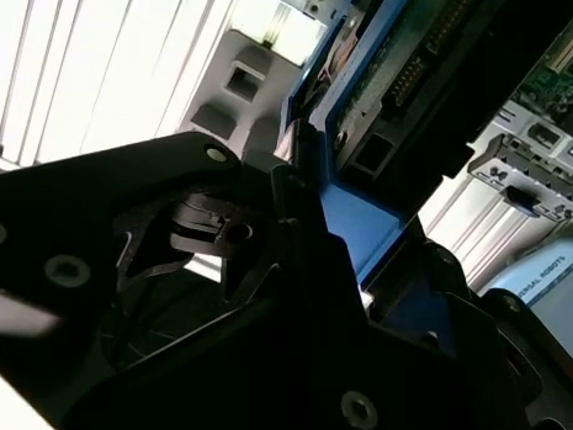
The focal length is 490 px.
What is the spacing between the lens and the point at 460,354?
88 millimetres

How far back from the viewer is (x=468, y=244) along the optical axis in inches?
20.97

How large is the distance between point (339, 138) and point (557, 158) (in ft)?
0.686

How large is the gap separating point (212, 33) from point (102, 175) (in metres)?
0.382

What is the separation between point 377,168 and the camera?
131mm

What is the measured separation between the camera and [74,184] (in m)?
0.085

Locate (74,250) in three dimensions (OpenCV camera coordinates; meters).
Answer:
(-0.032, 0.005, 0.074)

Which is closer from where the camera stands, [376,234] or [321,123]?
[376,234]

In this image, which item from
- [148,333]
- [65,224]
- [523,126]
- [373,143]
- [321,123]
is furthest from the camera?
[148,333]

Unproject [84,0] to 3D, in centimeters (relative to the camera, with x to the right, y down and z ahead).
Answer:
(-17.8, -18.9, 43.1)

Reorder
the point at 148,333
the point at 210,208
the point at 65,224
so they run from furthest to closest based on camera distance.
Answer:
the point at 148,333, the point at 210,208, the point at 65,224

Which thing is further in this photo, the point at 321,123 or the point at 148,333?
the point at 148,333

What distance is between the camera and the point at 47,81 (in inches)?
18.64

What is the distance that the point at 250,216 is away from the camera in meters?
0.111

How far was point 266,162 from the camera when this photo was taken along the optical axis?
129 mm

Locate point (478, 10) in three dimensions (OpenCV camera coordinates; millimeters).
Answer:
(45, -48, 110)

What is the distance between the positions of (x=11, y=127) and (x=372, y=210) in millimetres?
488

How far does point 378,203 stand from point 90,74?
41.8cm

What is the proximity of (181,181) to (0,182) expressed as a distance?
0.103ft

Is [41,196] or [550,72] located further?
[550,72]

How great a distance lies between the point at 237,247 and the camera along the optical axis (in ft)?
0.371

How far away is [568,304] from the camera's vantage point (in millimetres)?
523

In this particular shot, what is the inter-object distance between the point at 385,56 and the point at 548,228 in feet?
1.488
